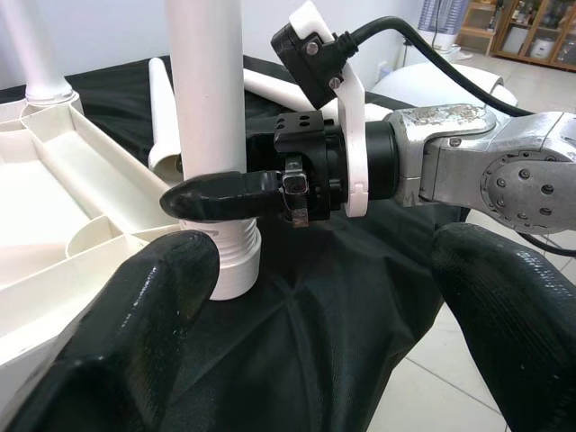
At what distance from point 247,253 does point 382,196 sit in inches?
3.39

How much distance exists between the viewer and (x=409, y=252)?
0.927 ft

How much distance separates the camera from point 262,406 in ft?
0.588

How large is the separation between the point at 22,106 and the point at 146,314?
1.291 feet

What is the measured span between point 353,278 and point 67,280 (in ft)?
0.577

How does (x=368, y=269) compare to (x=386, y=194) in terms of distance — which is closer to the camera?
(x=386, y=194)

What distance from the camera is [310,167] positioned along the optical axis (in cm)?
18.4

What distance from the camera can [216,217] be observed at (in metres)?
0.185

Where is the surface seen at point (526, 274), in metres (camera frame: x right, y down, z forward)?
(0.044, 0.011, 0.068)

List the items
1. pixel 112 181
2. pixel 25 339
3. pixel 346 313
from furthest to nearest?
pixel 112 181 → pixel 346 313 → pixel 25 339

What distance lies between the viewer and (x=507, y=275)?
0.071m

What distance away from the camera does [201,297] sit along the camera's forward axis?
0.090 meters

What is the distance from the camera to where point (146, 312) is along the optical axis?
6.2 cm

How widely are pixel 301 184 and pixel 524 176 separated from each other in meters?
0.102

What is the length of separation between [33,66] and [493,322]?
0.409 m

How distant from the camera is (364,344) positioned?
214 mm

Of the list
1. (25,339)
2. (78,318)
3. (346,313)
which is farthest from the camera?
(346,313)

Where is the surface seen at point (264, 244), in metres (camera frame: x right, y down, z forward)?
(-0.020, 0.021, 0.268)

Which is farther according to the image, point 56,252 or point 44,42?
point 44,42

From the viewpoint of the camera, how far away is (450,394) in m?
0.764

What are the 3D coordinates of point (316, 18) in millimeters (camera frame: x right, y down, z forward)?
(10, -80, 148)

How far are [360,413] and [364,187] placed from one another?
115 mm

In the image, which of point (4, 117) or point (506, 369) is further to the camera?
point (4, 117)
